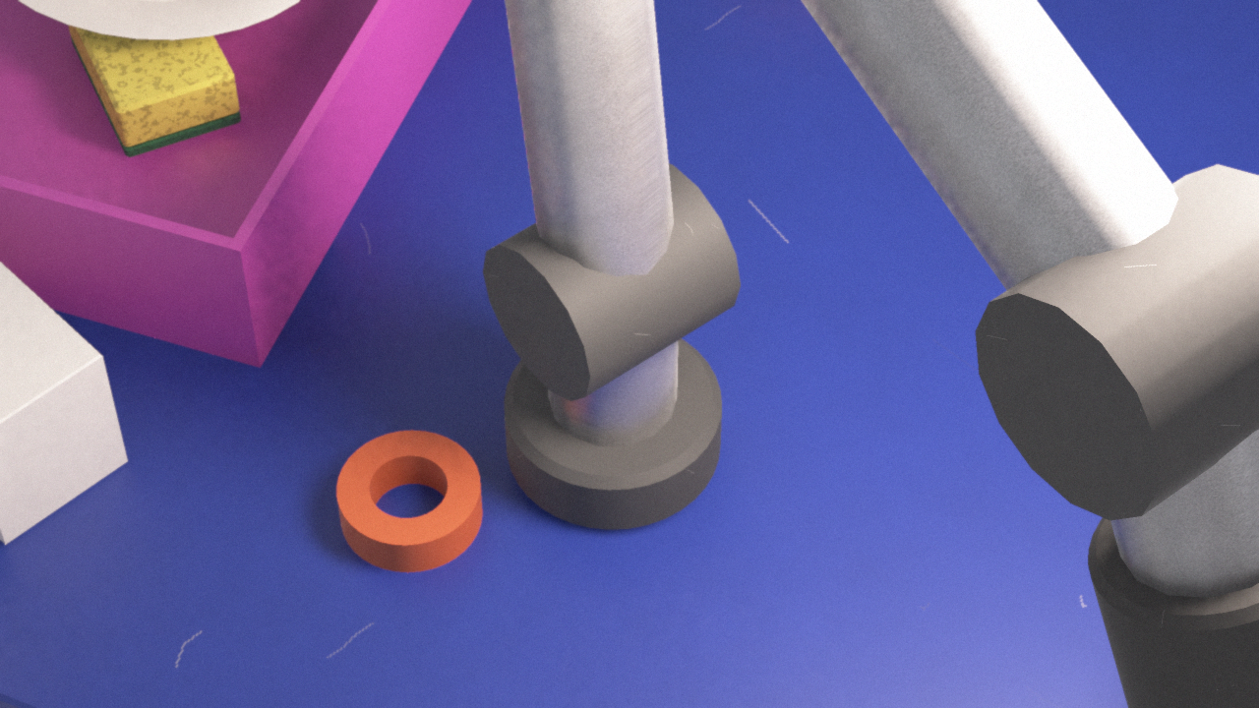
The estimated depth of the spot at (1053,128) from the camera is 716 mm.
Measured from the camera, the sponge at (158,87) is 1228 mm away.
The spot at (318,602) sits 1087 mm from the camera.
The distance from the camera to the spot at (1128,251) comes out to 703 mm.
The depth of the spot at (17,257) is 1167 mm.
The spot at (209,134) sits 1252 mm from the camera.
